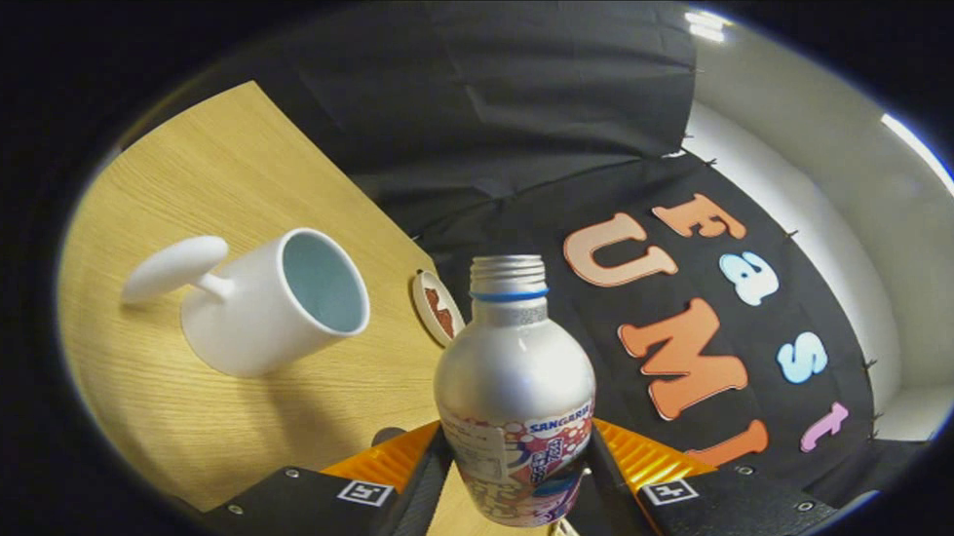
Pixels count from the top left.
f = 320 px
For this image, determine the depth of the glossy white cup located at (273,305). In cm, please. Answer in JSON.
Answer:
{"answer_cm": 11.8}
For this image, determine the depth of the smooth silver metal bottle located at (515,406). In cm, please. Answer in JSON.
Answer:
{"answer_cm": 10.1}
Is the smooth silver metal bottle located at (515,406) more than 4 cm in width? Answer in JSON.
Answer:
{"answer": true}
